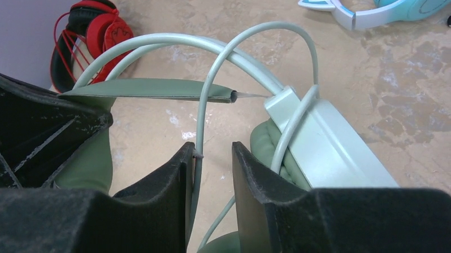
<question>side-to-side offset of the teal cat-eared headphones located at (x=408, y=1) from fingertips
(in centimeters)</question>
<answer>22.5cm right</answer>
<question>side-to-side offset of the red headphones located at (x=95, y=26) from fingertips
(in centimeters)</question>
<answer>18.9cm left</answer>
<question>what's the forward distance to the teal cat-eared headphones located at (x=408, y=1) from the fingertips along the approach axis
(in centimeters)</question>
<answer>20.3cm</answer>
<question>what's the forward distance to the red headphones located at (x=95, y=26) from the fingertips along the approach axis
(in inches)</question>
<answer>10.9in</answer>
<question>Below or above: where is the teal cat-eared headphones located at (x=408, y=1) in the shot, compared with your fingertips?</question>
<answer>above</answer>
